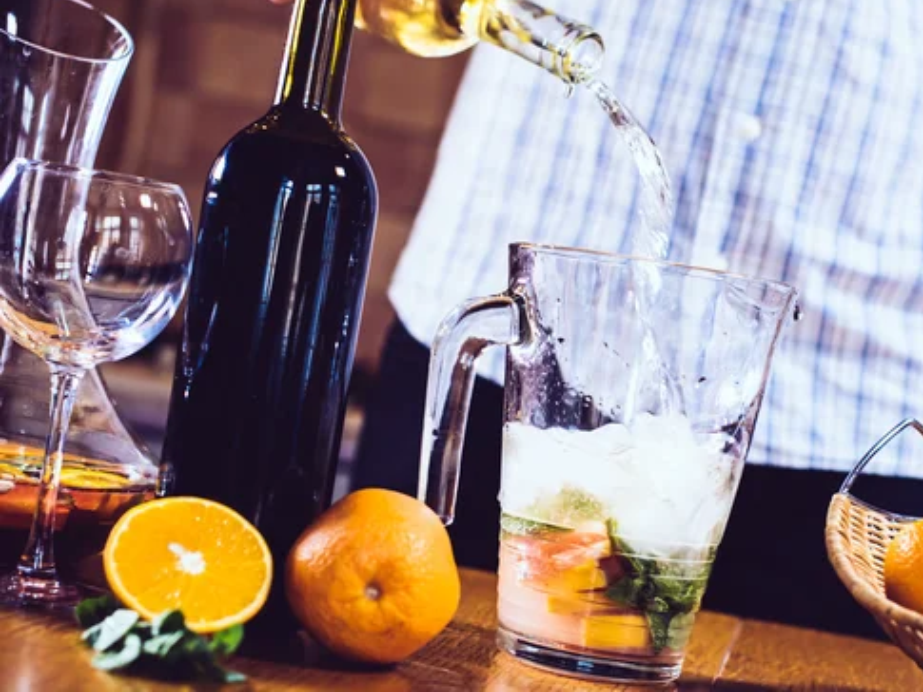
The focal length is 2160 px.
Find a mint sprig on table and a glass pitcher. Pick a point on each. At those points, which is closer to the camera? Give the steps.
Mint sprig on table: at (155, 643), depth ≈ 85.0 cm
Glass pitcher: at (608, 445), depth ≈ 93.8 cm
Depths: 85.0 < 93.8
Answer: mint sprig on table
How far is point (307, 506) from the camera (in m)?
0.965
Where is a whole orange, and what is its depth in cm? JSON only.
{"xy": [373, 576], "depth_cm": 90.7}
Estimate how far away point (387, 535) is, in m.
0.917
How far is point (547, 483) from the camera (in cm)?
94.9
